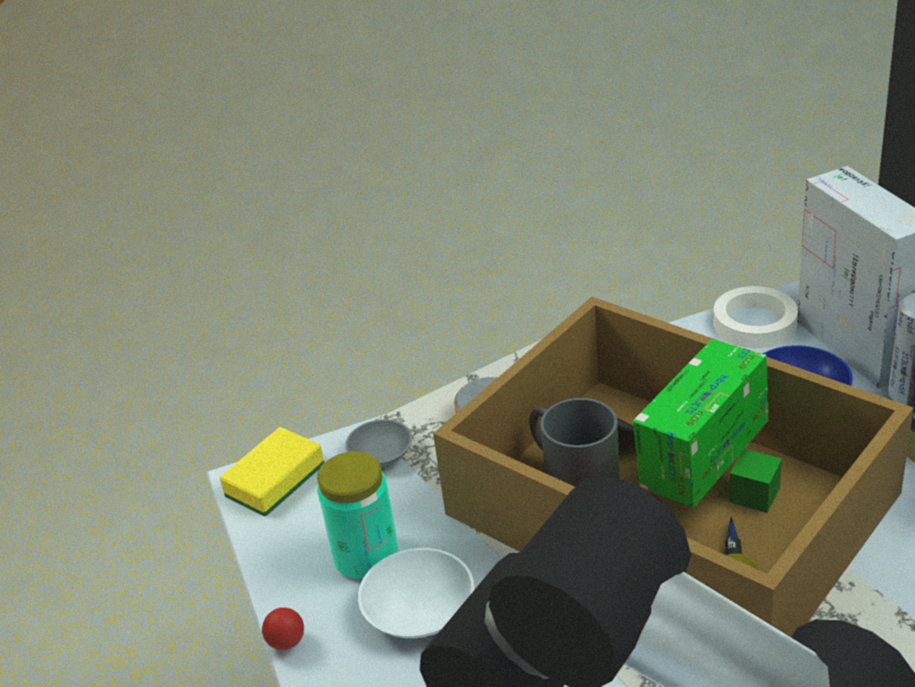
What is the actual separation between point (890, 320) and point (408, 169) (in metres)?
2.130

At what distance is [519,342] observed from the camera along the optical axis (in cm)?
272.7

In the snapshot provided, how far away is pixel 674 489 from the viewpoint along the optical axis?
1285 millimetres

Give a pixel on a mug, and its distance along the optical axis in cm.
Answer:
(577, 430), 141.8 cm

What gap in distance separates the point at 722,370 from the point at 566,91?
253.1cm

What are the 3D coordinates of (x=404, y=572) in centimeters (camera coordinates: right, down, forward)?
(-5.7, 24.3, 132.4)

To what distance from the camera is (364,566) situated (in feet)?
4.326

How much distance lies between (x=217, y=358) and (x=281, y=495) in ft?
4.602

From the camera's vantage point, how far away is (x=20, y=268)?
10.536 ft

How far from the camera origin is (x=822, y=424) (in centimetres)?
135.9

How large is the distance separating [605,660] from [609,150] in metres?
2.653

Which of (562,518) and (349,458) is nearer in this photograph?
(562,518)

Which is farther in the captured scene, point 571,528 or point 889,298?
point 889,298

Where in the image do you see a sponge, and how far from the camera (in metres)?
[272,471], 1.446 metres

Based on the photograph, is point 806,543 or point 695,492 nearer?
point 806,543

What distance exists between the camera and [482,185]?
3310 millimetres

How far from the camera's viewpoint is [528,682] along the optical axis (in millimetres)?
968

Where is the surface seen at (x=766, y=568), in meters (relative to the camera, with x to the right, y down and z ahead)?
(0.318, 0.232, 1.285)

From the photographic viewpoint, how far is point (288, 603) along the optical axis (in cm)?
132.1
